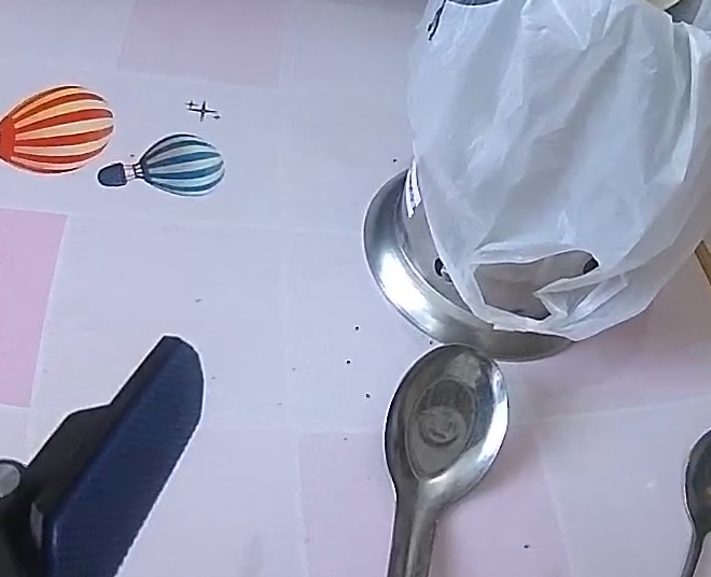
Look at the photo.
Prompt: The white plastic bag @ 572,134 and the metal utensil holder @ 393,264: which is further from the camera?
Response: metal utensil holder

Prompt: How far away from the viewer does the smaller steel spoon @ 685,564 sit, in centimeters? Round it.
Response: 23

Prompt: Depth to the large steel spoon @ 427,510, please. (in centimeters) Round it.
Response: 24

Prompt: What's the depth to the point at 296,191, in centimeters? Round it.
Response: 32

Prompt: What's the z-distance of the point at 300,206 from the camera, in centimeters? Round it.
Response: 32

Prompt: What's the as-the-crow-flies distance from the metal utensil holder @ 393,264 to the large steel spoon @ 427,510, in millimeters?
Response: 114

